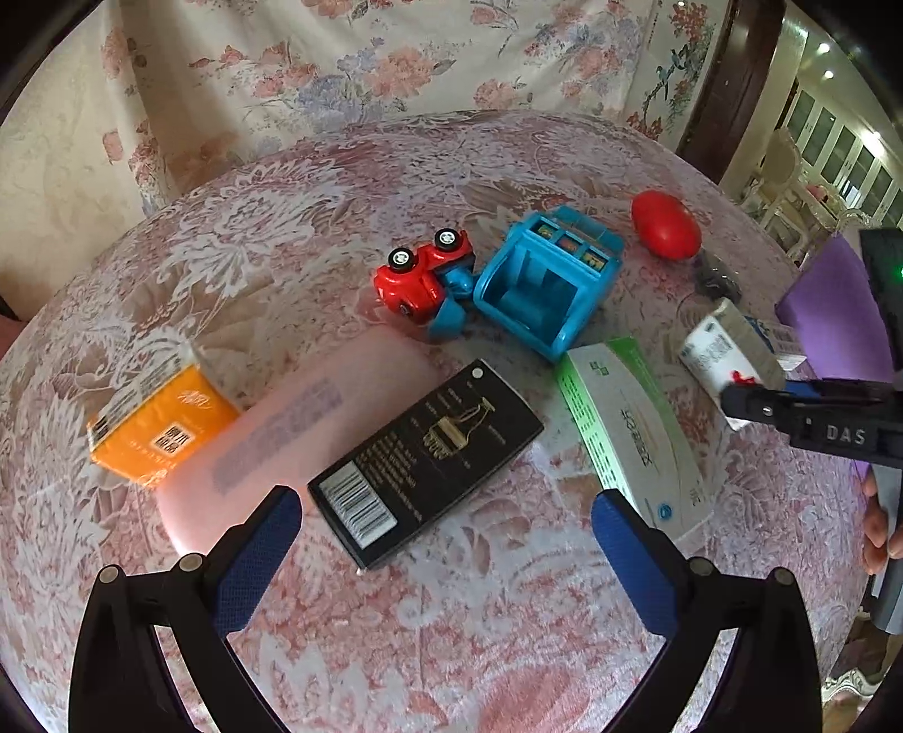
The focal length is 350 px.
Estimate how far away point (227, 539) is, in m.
0.071
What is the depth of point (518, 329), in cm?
16.5
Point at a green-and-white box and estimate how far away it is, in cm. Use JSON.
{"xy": [638, 435], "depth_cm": 14.1}
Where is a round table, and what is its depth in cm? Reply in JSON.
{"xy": [452, 649], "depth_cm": 11.4}
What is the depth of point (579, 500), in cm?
14.4
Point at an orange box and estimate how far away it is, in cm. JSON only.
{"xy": [164, 429], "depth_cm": 11.7}
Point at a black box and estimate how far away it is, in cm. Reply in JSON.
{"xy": [429, 451], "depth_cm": 11.9}
